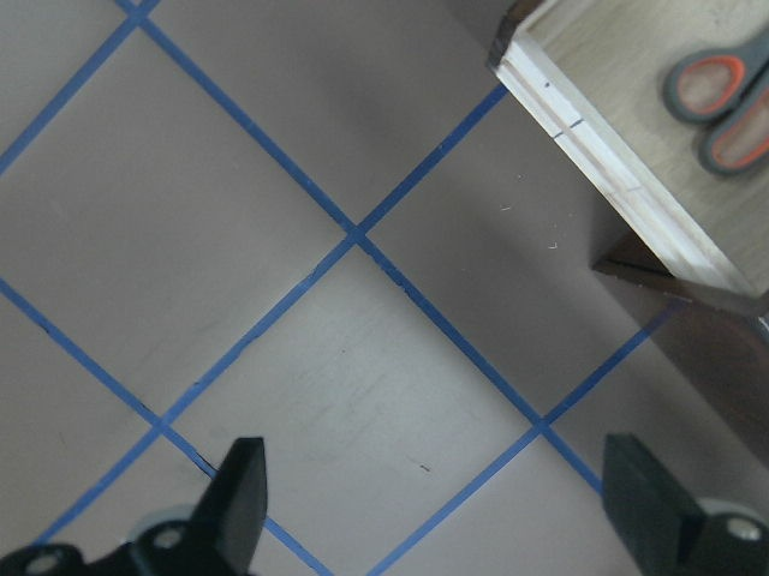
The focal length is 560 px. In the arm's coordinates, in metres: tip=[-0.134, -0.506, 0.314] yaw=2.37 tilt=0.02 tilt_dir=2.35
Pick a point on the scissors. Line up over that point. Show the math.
Scissors: pixel (719, 84)
Spot straight below the gripper: (394, 316)
Error right in the image ≈ 0.194 m
Error up in the image ≈ 0.161 m
Image right, in the arm's axes = (cos(yaw), sin(yaw)) = (cos(2.37), sin(2.37)) = (-0.717, 0.697)
Image up, in the arm's axes = (-sin(yaw), cos(yaw)) = (-0.697, -0.717)
Move = error right × image right + error up × image up = 0.194 × (-0.717, 0.697) + 0.161 × (-0.697, -0.717) = (-0.251, 0.020) m
Goal = tip + move = (-0.134, -0.506) + (-0.251, 0.020) = (-0.385, -0.486) m
Length of the move = √((-0.251)² + 0.020²) = 0.252 m
Lined up before moving (within 0.02 m)? 0.252 ≥ 0.02, so no
